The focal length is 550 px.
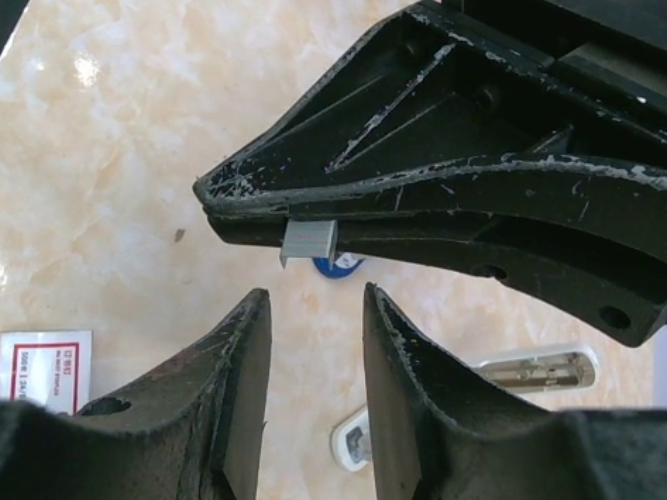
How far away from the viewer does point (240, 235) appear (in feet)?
0.496

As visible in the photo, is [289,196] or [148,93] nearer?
[289,196]

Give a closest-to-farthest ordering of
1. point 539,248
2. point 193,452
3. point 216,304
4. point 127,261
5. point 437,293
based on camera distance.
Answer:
point 193,452 → point 539,248 → point 127,261 → point 216,304 → point 437,293

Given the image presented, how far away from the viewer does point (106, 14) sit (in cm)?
29.4

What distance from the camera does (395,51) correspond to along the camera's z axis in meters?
0.160

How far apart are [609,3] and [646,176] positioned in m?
0.053

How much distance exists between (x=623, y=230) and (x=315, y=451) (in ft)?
0.881

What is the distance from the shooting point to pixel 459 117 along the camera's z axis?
0.480ft

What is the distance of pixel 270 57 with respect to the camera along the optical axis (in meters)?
0.359

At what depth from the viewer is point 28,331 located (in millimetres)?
237

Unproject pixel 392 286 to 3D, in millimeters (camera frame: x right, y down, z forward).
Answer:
(43, 26, 401)

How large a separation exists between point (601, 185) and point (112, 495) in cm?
10.6

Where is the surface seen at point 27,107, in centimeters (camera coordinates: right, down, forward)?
(-14.9, -6.9, 26.4)

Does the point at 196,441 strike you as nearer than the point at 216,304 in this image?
Yes

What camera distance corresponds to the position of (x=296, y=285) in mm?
349

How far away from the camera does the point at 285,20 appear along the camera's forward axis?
370 millimetres

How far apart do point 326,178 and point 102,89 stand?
200 mm
